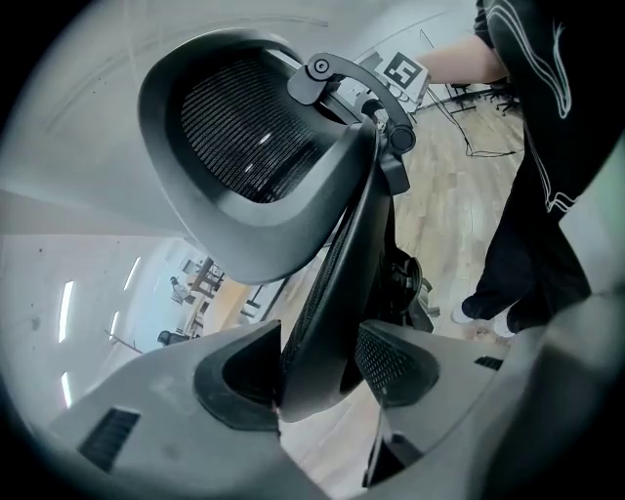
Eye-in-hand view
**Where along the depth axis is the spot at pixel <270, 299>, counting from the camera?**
approx. 1.957 metres

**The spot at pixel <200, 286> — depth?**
approx. 1.504 metres

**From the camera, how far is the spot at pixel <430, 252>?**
approx. 0.942 metres

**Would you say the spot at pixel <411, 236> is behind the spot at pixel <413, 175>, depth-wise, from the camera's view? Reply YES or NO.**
NO

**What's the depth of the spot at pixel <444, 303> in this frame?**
approx. 0.702 metres

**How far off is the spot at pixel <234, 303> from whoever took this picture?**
approx. 0.876 metres

